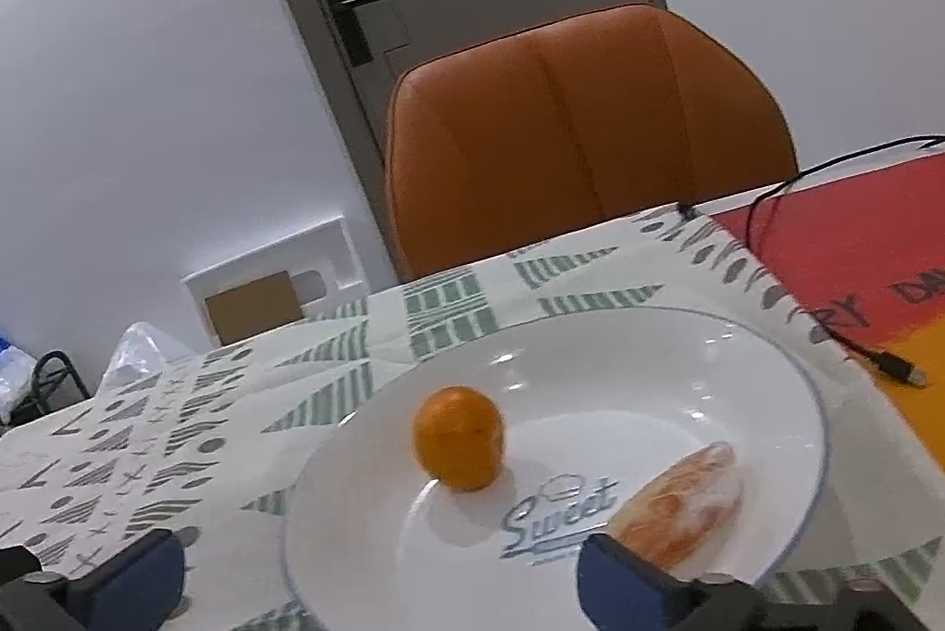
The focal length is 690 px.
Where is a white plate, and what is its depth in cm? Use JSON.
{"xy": [437, 583], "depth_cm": 25.2}
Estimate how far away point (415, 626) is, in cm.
22.6
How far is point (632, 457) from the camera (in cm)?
27.0
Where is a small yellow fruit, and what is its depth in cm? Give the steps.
Position in the image: (457, 424)
Endpoints: (458, 386), (458, 490)
Span in the image = 490 − 386 = 104 px
Real span ≈ 4.3 cm
Depth = focal length × real span ÷ span in the image = 690 × 4.3 ÷ 104 = 28.5 cm
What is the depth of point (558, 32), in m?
0.746
